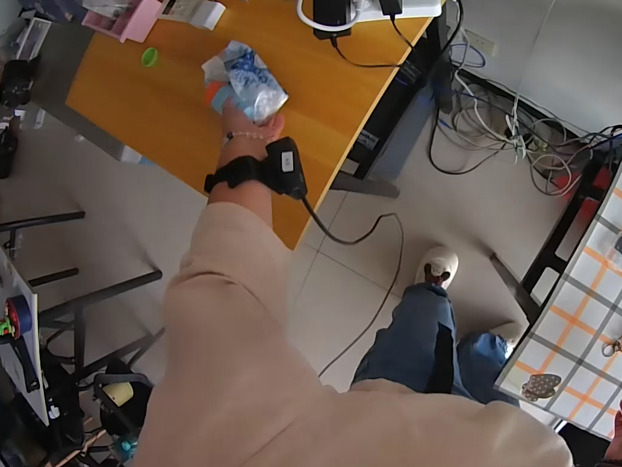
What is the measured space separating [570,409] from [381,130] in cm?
60.1

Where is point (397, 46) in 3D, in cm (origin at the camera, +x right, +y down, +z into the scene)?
(10.4, -26.9, 46.8)

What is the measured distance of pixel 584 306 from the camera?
15.95 inches

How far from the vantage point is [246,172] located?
0.385m

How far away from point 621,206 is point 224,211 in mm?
502

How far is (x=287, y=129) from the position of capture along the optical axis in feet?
1.704

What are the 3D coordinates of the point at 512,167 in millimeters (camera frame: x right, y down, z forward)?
(599, -222, 997)

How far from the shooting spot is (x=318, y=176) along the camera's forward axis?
0.523 meters

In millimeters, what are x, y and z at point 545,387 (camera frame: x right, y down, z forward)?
(339, 224, 428)

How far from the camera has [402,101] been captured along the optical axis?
2.214 ft

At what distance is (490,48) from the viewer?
75.3cm

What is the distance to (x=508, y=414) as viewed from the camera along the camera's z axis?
24.4cm

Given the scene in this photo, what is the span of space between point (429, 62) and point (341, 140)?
0.905 ft

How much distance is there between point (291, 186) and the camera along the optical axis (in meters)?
0.395

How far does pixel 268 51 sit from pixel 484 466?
1.941 feet

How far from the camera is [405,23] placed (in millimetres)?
445
